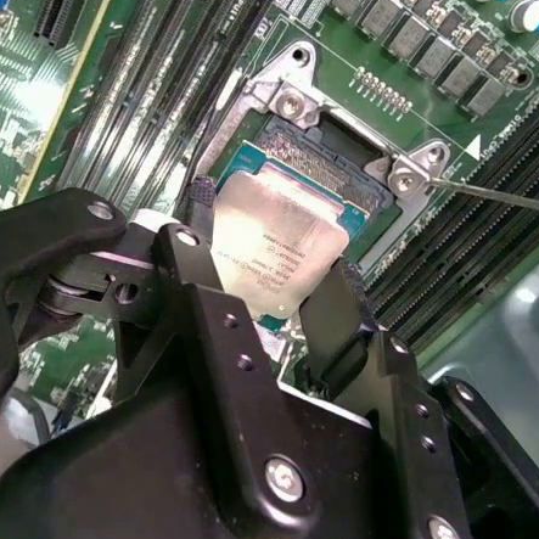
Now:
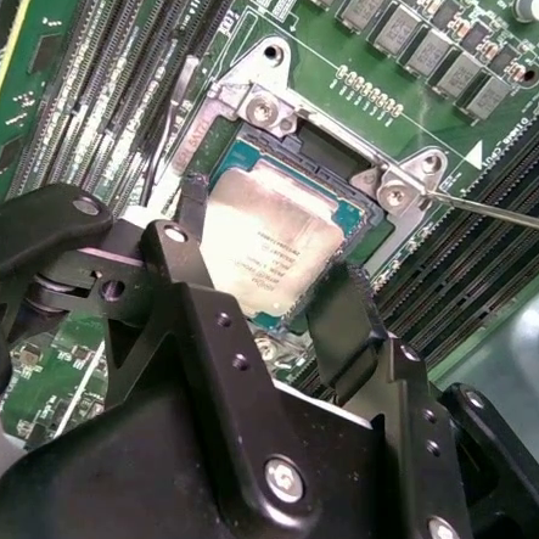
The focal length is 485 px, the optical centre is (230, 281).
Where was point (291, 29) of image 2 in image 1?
[317, 35]
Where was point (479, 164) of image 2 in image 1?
[478, 156]
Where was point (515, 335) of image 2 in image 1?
[508, 310]
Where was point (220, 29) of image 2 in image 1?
[256, 34]
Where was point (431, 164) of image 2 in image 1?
[435, 155]
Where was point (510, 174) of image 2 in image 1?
[504, 164]
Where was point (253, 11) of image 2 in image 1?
[285, 18]
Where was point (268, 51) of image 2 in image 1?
[296, 54]
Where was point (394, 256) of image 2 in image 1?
[401, 237]
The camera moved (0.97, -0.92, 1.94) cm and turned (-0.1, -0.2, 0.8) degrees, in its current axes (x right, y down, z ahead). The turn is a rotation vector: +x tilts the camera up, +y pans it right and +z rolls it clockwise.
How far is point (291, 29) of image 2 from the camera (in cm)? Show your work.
Same point in image 1: (317, 35)
Lens distortion: small
Without the rotation = (317, 35) rotated by (0.1, 0.2, -0.8) degrees = (315, 33)
Parallax in x = 315 - 291 = 24 px
Pixels from centre = 315 - 230 = 85 px
Depth = (focal length × move right - pixels from centre × move ahead) / parallax = (485 × 0.97 - 85 × 1.94) / 24 = (470.45 - 164.9) / 24 = 305.55 / 24 = 12.7 cm
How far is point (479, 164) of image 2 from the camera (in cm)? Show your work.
Same point in image 1: (478, 156)
Lens distortion: small
Without the rotation = (478, 156) rotated by (0.1, 0.2, -0.8) degrees = (478, 151)
Parallax in y = 151 - 164 = -13 px
Pixels from centre = 151 - 281 = -130 px
Depth = (focal length × move down - pixels from centre × move ahead) / parallax = (485 × (-0.92) - (-130) × 1.94) / (-13) = (-446.2 - (-252.2)) / (-13) = -194 / (-13) = 14.9 cm
